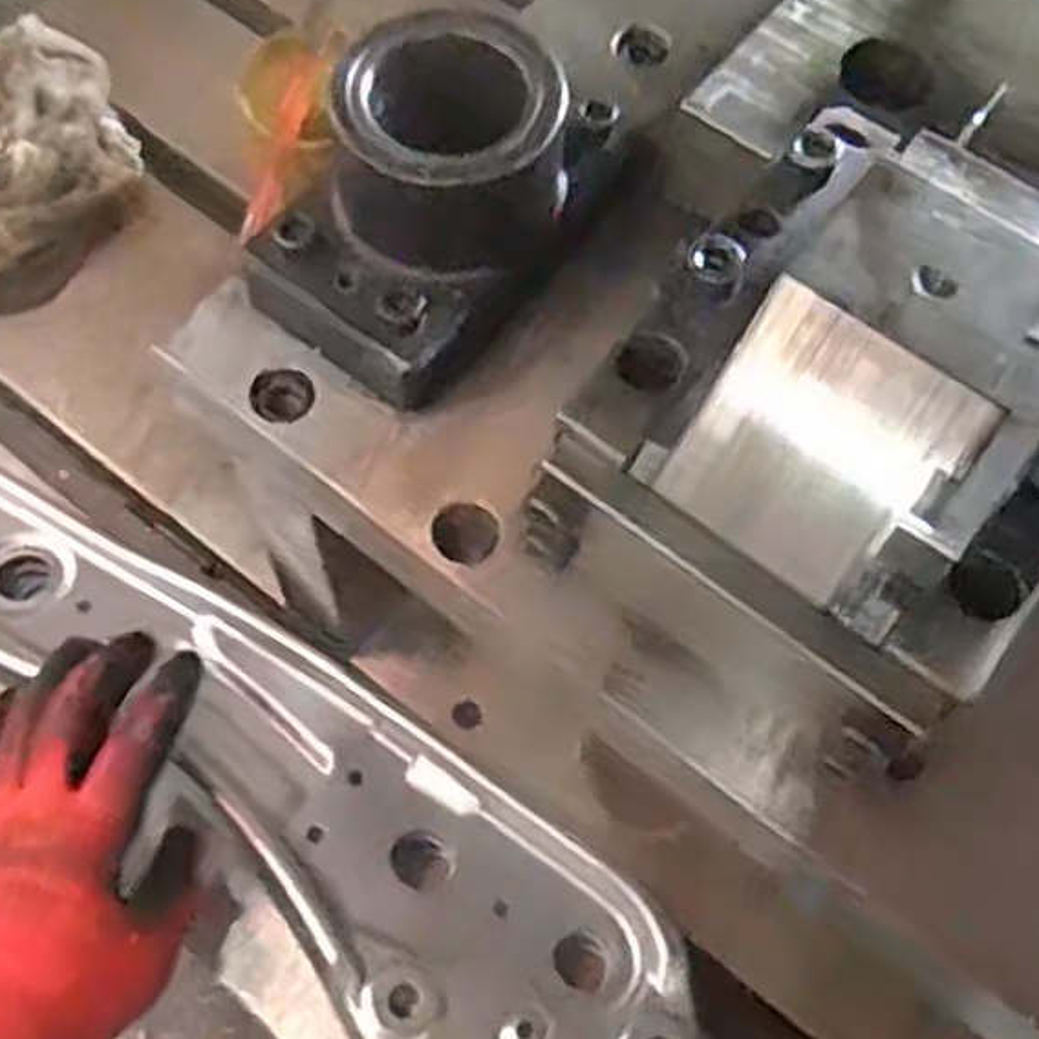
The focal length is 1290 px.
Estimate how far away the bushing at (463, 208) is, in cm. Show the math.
Edge pixels: (536, 36), (310, 347)
Real size: about 12.4 cm
Size in pixels = sqrt((536 - 310)^2 + (347 - 36)^2) = 384 px
Depth = focal length * real size / size in pixels = 1290 * 12.4 / 384 = 41.7 cm
